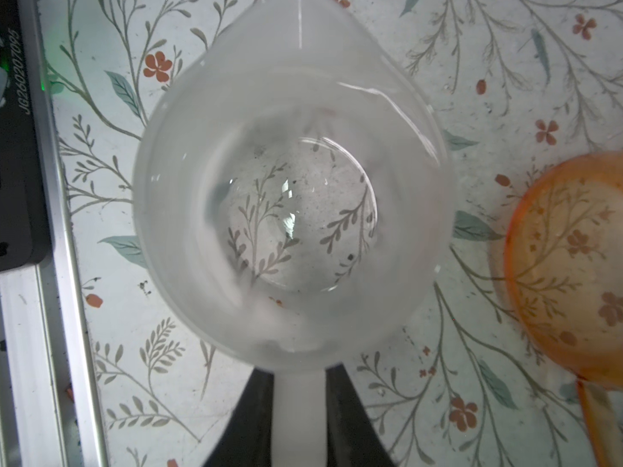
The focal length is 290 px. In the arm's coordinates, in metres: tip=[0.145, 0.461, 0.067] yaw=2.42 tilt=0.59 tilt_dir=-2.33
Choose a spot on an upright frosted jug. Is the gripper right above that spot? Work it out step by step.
Upright frosted jug: pixel (290, 177)
Spot straight below the gripper: (295, 322)
Gap right in the picture ≈ -0.003 m
Gap up in the picture ≈ 0.071 m
Picture right, in the arm's axes = (cos(yaw), sin(yaw)) = (cos(2.42), sin(2.42)) = (-0.751, 0.661)
Picture up, in the arm's axes = (-sin(yaw), cos(yaw)) = (-0.661, -0.751)
Move = gap right * picture right + gap up * picture up = -0.003 * (-0.751, 0.661) + 0.071 * (-0.661, -0.751) = (-0.045, -0.055) m
Goal = tip + move = (0.145, 0.461) + (-0.045, -0.055) = (0.100, 0.406) m
Distance to move = sqrt((-0.045)^2 + (-0.055)^2) = 0.071 m
Lined up (within 0.02 m)? 0.071 >= 0.02, so no
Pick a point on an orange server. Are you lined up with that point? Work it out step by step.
Orange server: pixel (598, 265)
Spot straight below the gripper: (295, 322)
Gap right in the picture ≈ 0.161 m
Gap up in the picture ≈ 0.026 m
Picture right, in the arm's axes = (cos(yaw), sin(yaw)) = (cos(2.42), sin(2.42)) = (-0.751, 0.661)
Picture up, in the arm's axes = (-sin(yaw), cos(yaw)) = (-0.661, -0.751)
Move = gap right * picture right + gap up * picture up = 0.161 * (-0.751, 0.661) + 0.026 * (-0.661, -0.751) = (-0.138, 0.087) m
Goal = tip + move = (0.145, 0.461) + (-0.138, 0.087) = (0.007, 0.548) m
Distance to move = sqrt((-0.138)^2 + 0.087^2) = 0.163 m
Lined up (within 0.02 m)? 0.163 >= 0.02, so no
